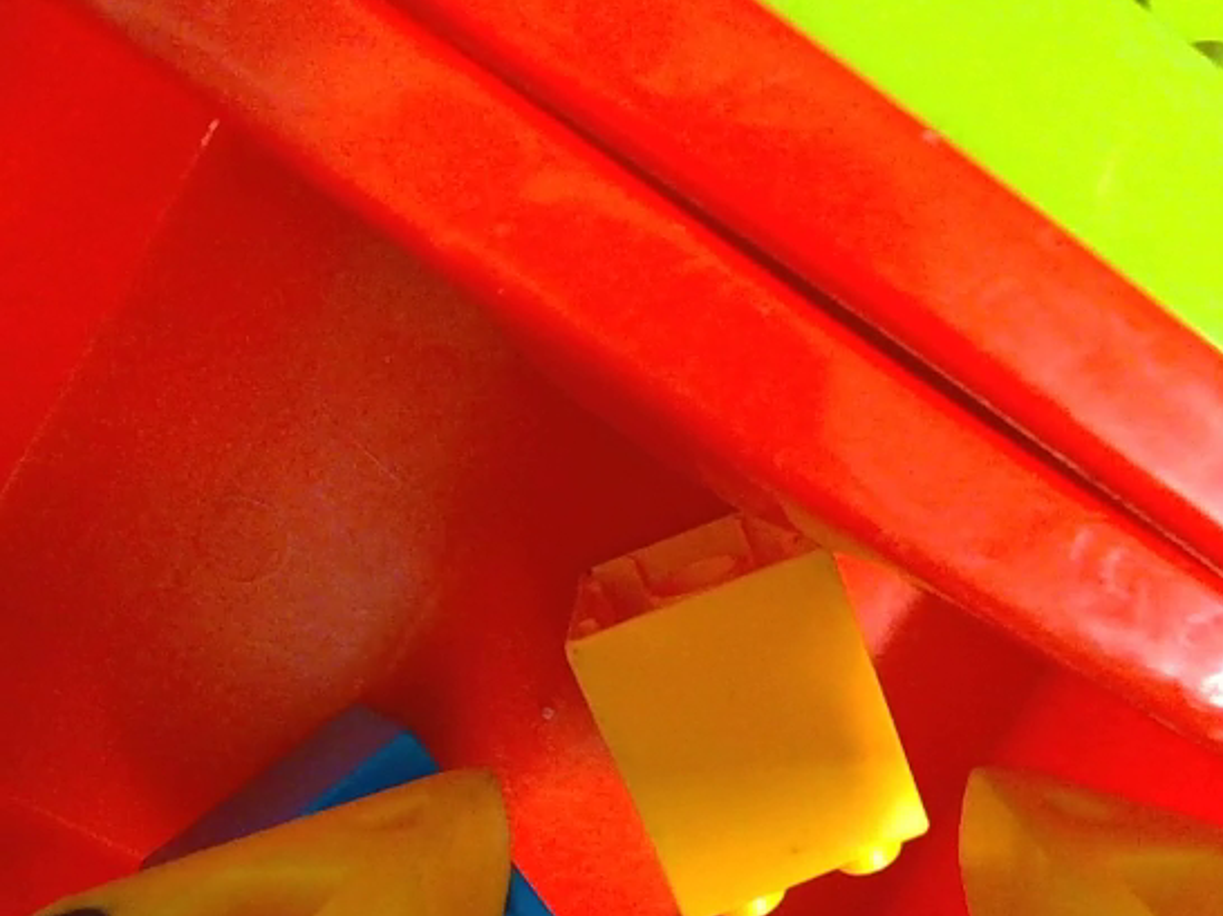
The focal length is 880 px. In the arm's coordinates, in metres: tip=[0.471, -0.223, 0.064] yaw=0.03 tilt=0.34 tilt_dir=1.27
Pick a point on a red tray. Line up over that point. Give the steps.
Red tray: pixel (740, 377)
Spot straight below the gripper: (725, 784)
Error right in the image ~ -0.002 m
Error up in the image ~ 0.046 m
Image right, in the arm's axes = (cos(yaw), sin(yaw)) = (cos(0.03), sin(0.03)) = (1.000, 0.030)
Image up, in the arm's axes = (-sin(yaw), cos(yaw)) = (-0.030, 1.000)
Move = error right * image right + error up * image up = -0.002 * (1.000, 0.030) + 0.046 * (-0.030, 1.000) = (-0.003, 0.046) m
Goal = tip + move = (0.471, -0.223) + (-0.003, 0.046) = (0.468, -0.177) m
Distance to move = sqrt((-0.003)**2 + 0.046**2) = 0.046 m
Lined up already (within 0.02 m)? 0.046 >= 0.02, so no
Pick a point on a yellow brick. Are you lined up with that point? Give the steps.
Yellow brick: pixel (740, 746)
Spot straight below the gripper: (725, 784)
Error right in the image ~ 0.002 m
Error up in the image ~ 0.004 m
Image right, in the arm's axes = (cos(yaw), sin(yaw)) = (cos(0.03), sin(0.03)) = (1.000, 0.030)
Image up, in the arm's axes = (-sin(yaw), cos(yaw)) = (-0.030, 1.000)
Move = error right * image right + error up * image up = 0.002 * (1.000, 0.030) + 0.004 * (-0.030, 1.000) = (0.002, 0.004) m
Goal = tip + move = (0.471, -0.223) + (0.002, 0.004) = (0.473, -0.219) m
Distance to move = sqrt(0.002**2 + 0.004**2) = 0.004 m
Lined up (within 0.02 m)? 0.004 < 0.02, so yes
